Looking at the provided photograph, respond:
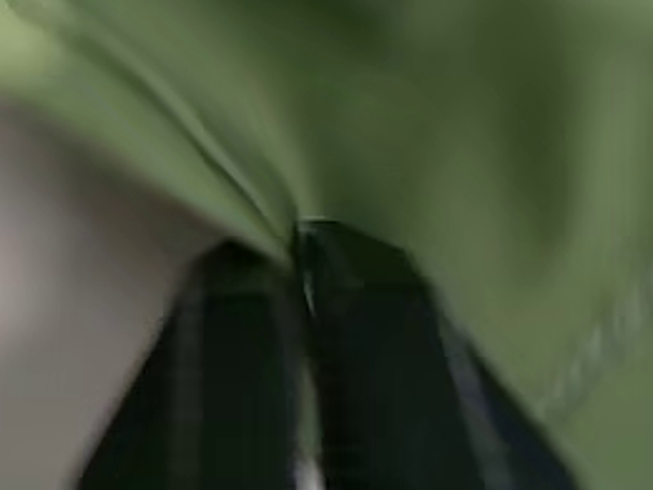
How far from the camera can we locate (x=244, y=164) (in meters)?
0.09

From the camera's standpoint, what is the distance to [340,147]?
0.10 metres

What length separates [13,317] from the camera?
0.301 ft

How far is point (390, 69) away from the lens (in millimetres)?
100

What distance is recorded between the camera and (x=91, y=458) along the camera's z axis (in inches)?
2.67

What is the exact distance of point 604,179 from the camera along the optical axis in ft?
0.35

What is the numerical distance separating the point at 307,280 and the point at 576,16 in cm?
4.5

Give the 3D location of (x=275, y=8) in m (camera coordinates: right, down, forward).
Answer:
(-0.005, -0.023, 0.095)

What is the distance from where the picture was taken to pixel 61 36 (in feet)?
0.27

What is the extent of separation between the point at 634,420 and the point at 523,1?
1.94 inches

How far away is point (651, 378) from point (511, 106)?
0.119 feet

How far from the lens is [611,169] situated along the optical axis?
0.350 feet

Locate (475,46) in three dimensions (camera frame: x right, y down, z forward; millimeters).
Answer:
(15, -20, 102)

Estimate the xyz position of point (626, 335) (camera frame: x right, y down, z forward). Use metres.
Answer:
(0.033, 0.010, 0.113)

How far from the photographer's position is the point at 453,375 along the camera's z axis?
0.07 m
